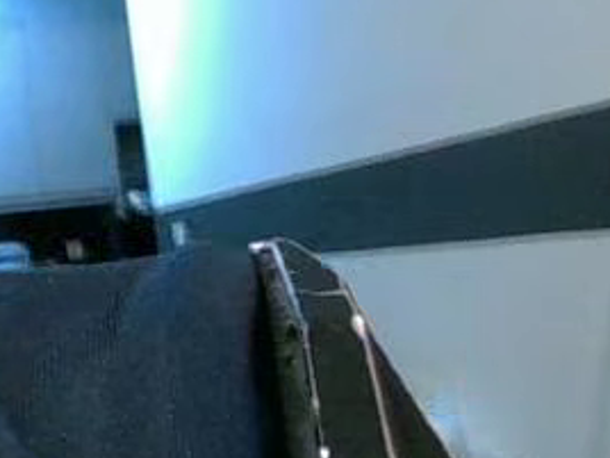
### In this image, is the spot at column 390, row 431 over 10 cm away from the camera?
no

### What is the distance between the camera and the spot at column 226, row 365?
8.8 cm

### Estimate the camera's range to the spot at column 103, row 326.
9.2 cm

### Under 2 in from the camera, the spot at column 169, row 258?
no

